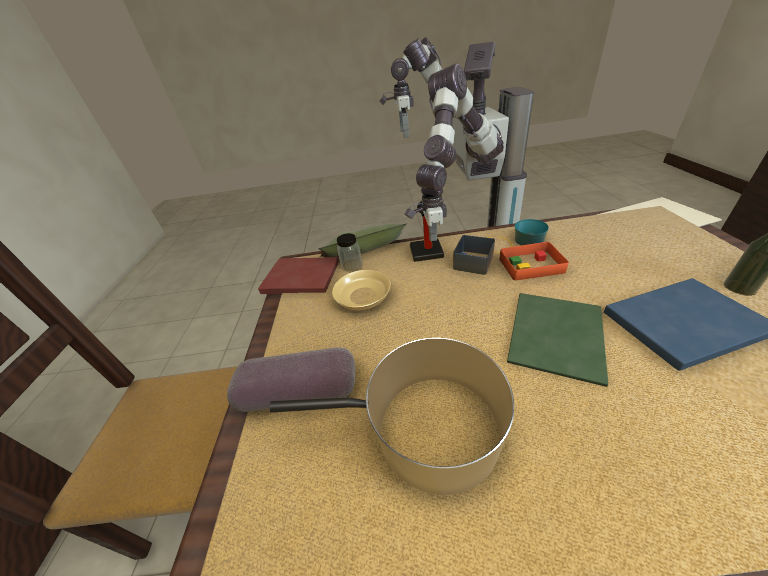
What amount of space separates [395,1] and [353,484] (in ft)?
18.543

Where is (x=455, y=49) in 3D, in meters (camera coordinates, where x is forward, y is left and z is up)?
(4.700, -1.052, 3.509)

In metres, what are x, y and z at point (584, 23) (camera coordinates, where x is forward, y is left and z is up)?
(4.618, -2.899, 3.824)

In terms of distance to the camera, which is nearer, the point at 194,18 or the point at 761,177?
the point at 761,177

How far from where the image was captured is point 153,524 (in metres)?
1.358

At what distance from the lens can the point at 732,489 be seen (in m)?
0.560

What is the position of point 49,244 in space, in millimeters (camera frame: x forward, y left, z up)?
(2406, 2520, 328)

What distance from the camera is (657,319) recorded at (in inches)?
32.90

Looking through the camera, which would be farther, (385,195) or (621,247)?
(385,195)

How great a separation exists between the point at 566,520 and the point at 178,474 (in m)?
1.104

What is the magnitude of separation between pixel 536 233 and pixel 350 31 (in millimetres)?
4798

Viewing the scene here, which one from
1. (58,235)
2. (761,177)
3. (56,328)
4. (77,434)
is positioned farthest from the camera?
(58,235)

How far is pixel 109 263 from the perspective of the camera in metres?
2.903

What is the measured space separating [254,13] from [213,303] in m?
4.228

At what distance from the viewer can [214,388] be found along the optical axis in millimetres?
1280

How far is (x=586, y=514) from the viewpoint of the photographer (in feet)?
1.828

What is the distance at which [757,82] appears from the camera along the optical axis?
2.659 meters

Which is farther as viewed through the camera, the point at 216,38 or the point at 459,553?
the point at 216,38

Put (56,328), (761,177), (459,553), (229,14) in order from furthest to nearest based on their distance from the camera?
(229,14) → (761,177) → (56,328) → (459,553)

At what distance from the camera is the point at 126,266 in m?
3.088

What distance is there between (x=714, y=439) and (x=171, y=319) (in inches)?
114.65

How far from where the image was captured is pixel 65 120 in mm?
2671

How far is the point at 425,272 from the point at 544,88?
5.565 m
